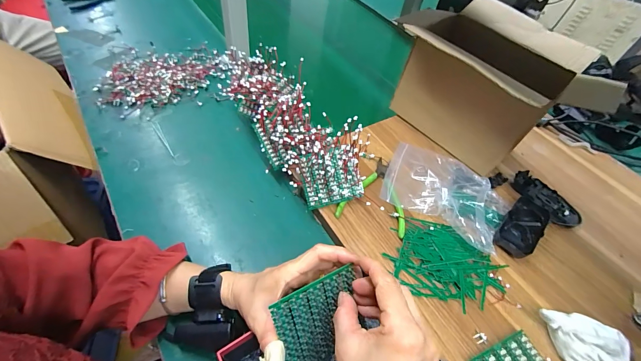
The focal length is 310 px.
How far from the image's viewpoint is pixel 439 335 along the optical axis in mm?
373

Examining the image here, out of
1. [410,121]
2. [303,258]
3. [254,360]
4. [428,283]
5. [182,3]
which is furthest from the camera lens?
[182,3]

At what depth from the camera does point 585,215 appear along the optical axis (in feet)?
1.701

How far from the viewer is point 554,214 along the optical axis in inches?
19.87

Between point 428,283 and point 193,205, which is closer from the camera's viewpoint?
point 428,283

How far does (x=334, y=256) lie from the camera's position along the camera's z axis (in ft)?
0.963

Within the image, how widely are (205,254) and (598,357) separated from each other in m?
0.494

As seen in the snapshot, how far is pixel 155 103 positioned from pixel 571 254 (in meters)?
0.767

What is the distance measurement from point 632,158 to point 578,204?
26.2 cm

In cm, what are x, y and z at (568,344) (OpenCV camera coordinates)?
(29.4, 19.5, 36.3)

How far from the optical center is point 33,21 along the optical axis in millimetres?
1077

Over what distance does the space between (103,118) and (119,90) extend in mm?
76

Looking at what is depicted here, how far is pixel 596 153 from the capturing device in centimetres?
61.7

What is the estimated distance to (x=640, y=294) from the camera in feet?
1.403

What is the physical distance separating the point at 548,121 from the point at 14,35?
5.351 feet

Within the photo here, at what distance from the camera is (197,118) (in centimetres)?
60.2

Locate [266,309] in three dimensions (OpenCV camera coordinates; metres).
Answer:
(-0.050, 0.121, 0.286)

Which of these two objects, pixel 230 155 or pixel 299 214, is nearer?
pixel 299 214

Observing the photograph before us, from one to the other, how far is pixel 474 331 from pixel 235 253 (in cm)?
33.1

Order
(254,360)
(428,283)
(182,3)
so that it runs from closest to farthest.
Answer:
(254,360) < (428,283) < (182,3)

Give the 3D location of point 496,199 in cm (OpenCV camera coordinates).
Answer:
(29.5, 3.2, 51.3)

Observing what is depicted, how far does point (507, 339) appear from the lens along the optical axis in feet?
1.216

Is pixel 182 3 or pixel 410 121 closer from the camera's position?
pixel 410 121
